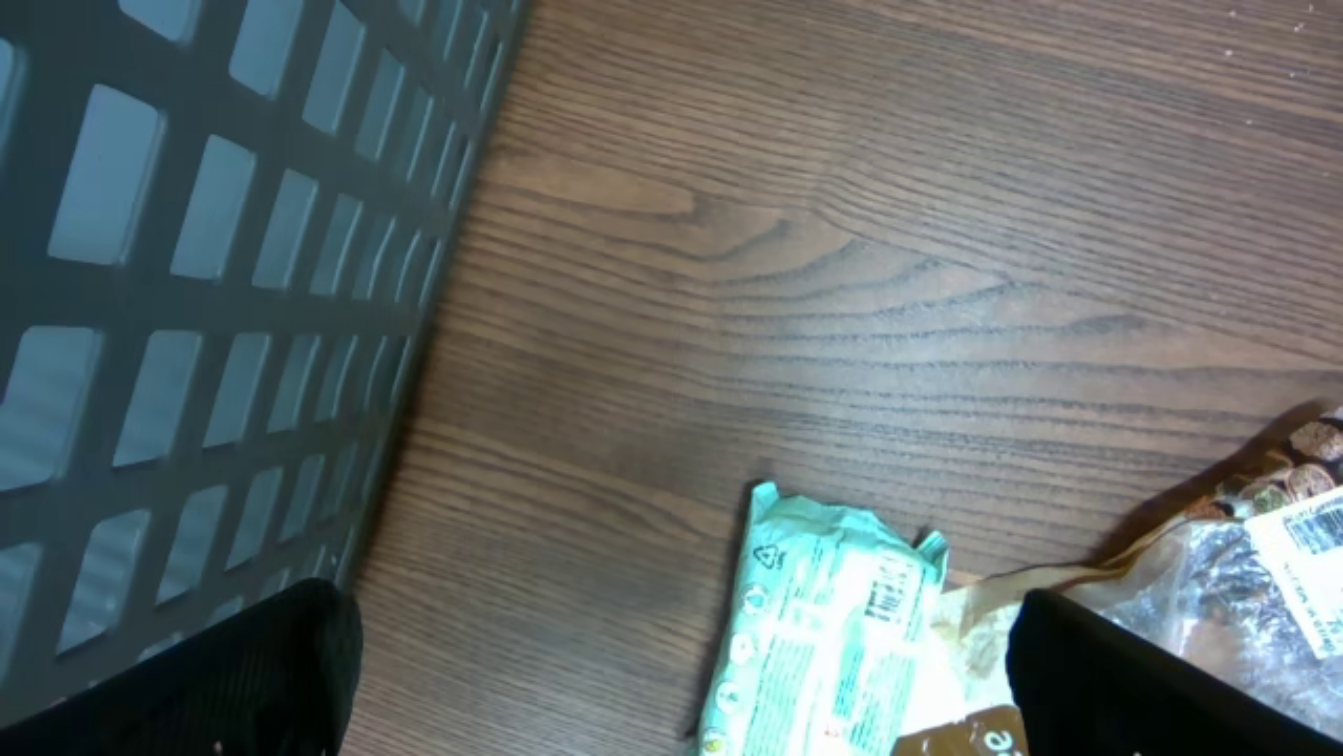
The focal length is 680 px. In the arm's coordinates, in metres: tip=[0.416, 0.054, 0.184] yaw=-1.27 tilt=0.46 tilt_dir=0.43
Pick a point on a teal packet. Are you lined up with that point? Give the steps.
Teal packet: pixel (836, 589)
Going straight down, the gripper lands at: (700, 462)
Error right in the picture ≈ 0.052 m
Error up in the picture ≈ -0.045 m
Picture right, in the arm's axes = (cos(yaw), sin(yaw)) = (cos(-1.27), sin(-1.27)) = (0.296, -0.955)
Picture up, in the arm's axes = (-sin(yaw), cos(yaw)) = (0.955, 0.296)
Move = error right * picture right + error up * picture up = 0.052 * (0.296, -0.955) + (-0.045) * (0.955, 0.296) = (-0.028, -0.063) m
Target = tip + move = (0.416, 0.054) + (-0.028, -0.063) = (0.388, -0.009) m
Distance to move = sqrt((-0.028)^2 + (-0.063)^2) = 0.069 m
Lined up (within 0.02 m)? 0.069 >= 0.02, so no
